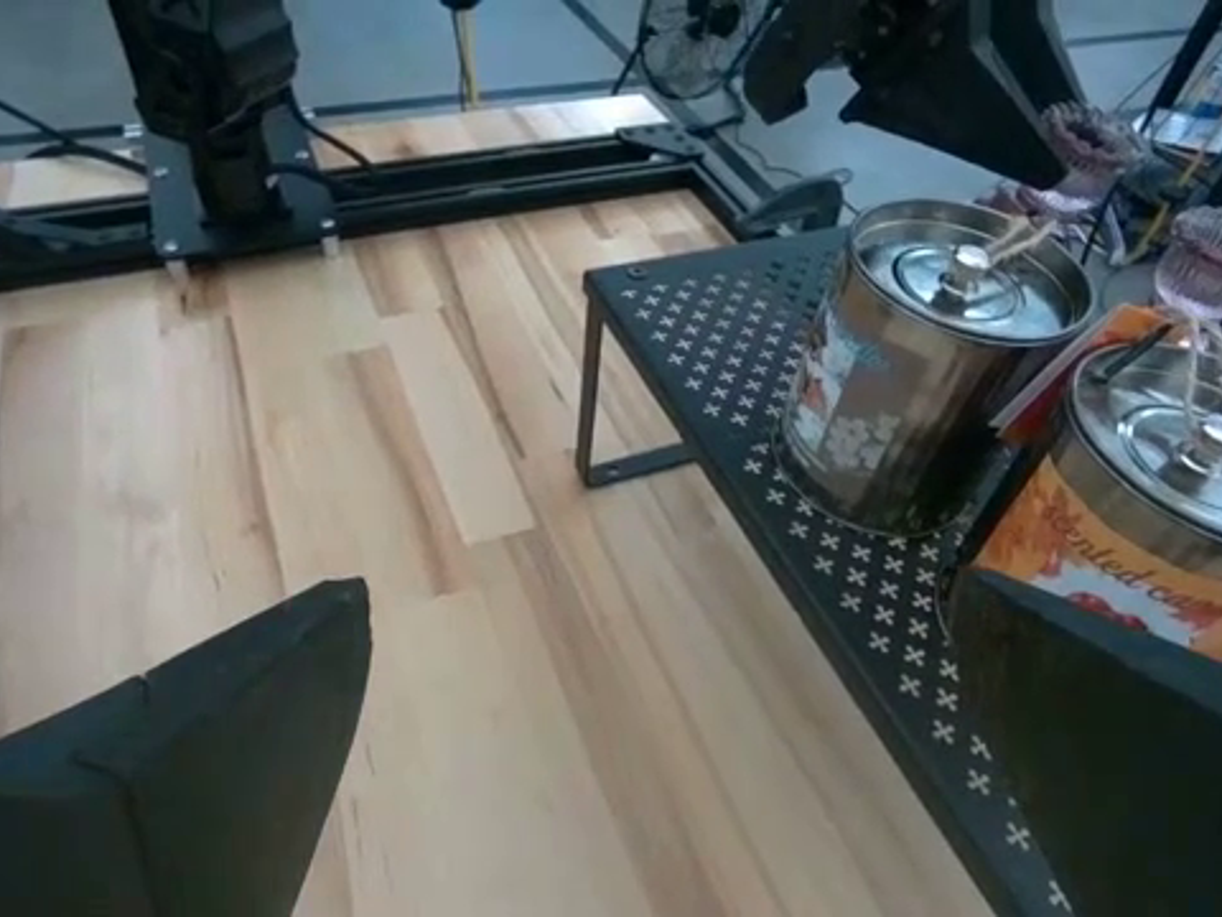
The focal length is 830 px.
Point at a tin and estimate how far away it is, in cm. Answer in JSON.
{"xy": [940, 322], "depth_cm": 23.2}
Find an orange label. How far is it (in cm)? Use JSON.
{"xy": [1052, 548], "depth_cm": 21.8}
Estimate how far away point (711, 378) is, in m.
0.345
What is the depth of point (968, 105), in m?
0.280
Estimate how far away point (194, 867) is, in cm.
6.7
